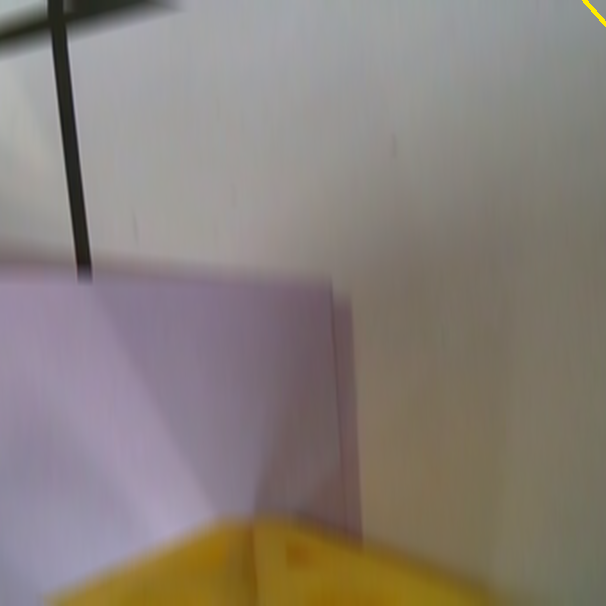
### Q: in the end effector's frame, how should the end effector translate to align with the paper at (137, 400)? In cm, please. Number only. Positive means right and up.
-1.8, 1.2

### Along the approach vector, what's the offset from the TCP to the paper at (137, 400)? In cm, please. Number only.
1.9

